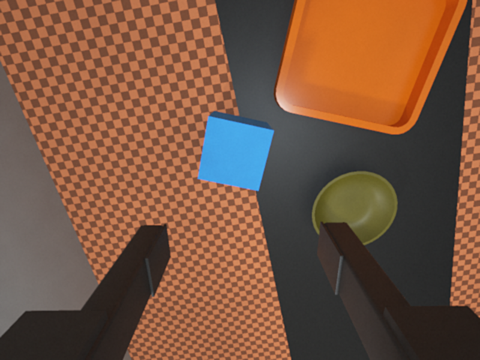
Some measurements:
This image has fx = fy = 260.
How would you describe where the block near 235,150 is, relative to the fingers, on all three gripper axes (m)?
left 0.006 / up 0.012 / forward 0.120
How far must the fingertips go to be at the bowl near 357,204 (m)? Digits only.
0.228
am I lined up on the surface at 139,85 to within 0.05 m
(yes/no)
no
To line the tool tip up with the tray near 364,59, do you move up or down in the image?
up
